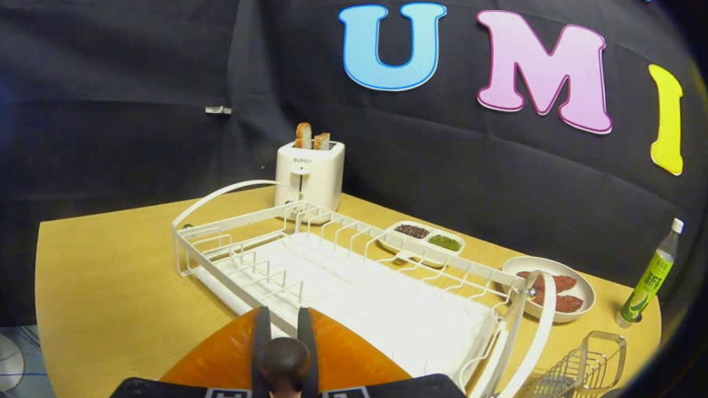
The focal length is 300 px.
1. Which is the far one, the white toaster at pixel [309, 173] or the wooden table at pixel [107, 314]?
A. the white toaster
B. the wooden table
A.
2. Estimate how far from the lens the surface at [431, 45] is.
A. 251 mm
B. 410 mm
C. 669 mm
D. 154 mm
C.
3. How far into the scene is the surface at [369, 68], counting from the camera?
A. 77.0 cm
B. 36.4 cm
A.
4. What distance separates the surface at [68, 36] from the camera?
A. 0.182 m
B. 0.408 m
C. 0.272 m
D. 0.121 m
B.
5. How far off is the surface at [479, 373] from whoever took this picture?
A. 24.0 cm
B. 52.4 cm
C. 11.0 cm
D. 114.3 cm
A.
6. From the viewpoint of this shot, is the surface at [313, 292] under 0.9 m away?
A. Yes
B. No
A.
